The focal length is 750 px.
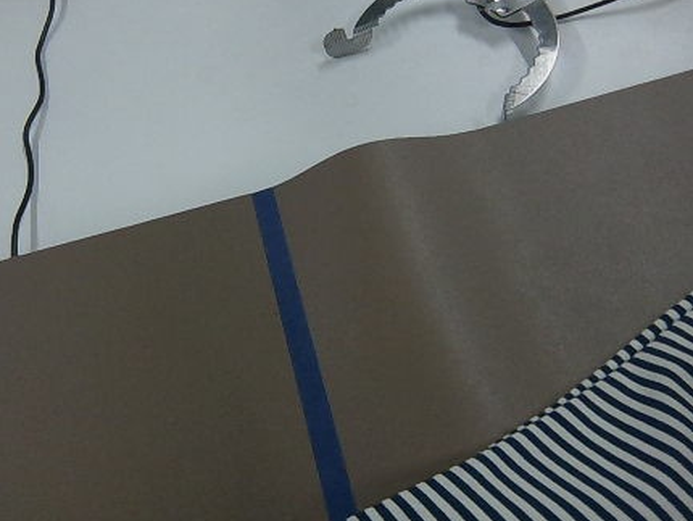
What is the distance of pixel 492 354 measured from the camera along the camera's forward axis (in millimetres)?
282

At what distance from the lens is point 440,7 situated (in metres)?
0.536

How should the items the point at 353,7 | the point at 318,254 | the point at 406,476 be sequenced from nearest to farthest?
the point at 406,476
the point at 318,254
the point at 353,7

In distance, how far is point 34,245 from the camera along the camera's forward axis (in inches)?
18.29

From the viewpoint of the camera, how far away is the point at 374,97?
1.638ft

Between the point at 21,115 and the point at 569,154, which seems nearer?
the point at 569,154

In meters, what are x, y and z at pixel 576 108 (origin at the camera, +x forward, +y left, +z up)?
(0.338, -0.102, 0.067)

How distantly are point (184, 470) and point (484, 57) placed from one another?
35.2 cm

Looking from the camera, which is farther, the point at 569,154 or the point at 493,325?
the point at 569,154

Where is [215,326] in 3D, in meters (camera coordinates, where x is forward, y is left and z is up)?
(0.300, 0.053, -0.027)

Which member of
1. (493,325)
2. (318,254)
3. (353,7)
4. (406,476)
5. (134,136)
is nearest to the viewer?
(406,476)

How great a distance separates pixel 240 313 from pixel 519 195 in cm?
12.6

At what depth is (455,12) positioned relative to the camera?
1.744 ft

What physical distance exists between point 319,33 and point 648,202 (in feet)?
0.993

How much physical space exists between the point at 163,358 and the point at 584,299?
165 mm

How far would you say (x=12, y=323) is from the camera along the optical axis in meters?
0.312

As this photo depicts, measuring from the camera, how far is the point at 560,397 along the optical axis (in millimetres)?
271

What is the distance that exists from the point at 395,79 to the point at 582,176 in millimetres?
216

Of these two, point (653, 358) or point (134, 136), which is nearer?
point (653, 358)

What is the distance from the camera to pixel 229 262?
316 millimetres

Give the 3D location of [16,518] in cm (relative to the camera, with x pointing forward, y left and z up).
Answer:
(26.8, 12.0, -9.4)

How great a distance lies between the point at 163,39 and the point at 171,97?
0.062 meters

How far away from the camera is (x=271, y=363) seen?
0.289 m
